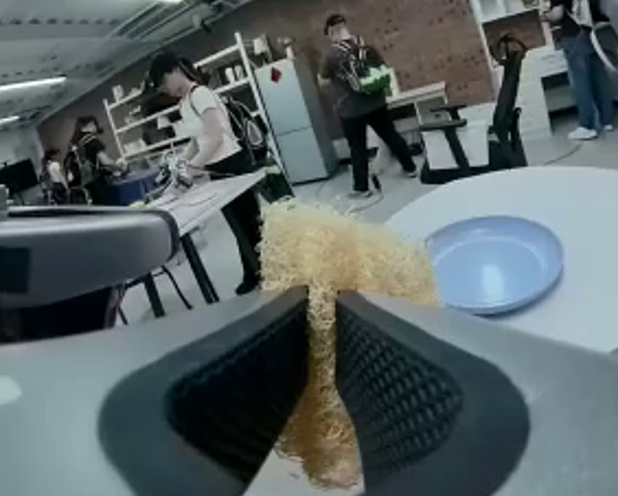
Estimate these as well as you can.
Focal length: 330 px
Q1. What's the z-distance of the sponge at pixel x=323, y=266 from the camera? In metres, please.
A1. 0.12

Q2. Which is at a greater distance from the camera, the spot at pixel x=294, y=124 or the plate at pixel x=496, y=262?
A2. spot at pixel x=294, y=124

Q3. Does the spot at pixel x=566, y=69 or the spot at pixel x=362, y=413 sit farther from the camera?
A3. spot at pixel x=566, y=69

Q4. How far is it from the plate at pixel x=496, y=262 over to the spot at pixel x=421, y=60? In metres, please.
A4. 3.38

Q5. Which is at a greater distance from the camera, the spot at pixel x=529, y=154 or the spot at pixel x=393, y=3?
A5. spot at pixel x=393, y=3

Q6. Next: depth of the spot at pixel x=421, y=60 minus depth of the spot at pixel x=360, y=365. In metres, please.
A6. 2.96

